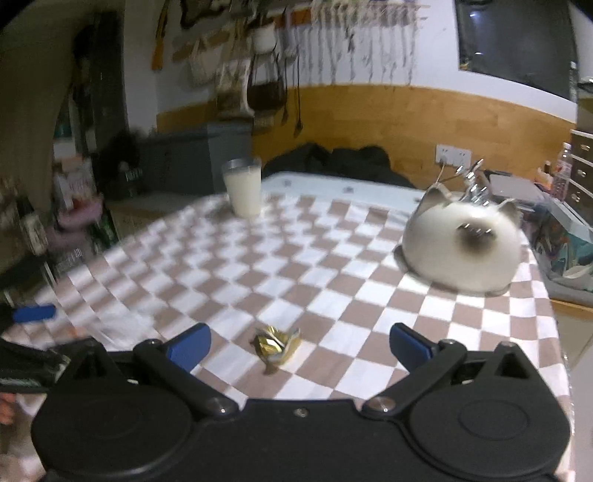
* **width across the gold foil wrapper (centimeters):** 4.7
